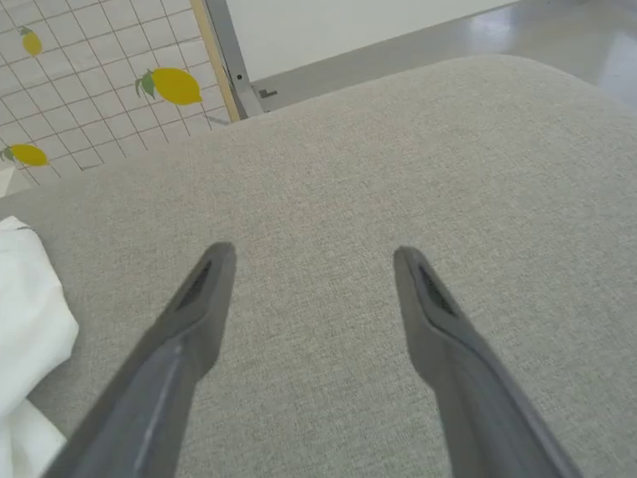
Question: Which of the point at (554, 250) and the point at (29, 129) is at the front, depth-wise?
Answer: The point at (554, 250) is closer to the camera.

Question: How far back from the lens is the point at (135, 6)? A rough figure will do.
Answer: Somewhere near 680 mm.

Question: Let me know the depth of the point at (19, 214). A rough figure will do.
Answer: Estimated at 339 mm.

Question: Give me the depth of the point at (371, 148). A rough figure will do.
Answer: It's about 338 mm away.

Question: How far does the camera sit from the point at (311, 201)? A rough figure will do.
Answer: The camera is 302 mm from the point at (311, 201).

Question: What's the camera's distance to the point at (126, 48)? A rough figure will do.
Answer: The point at (126, 48) sits about 724 mm away.

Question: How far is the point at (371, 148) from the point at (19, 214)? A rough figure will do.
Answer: approx 305 mm

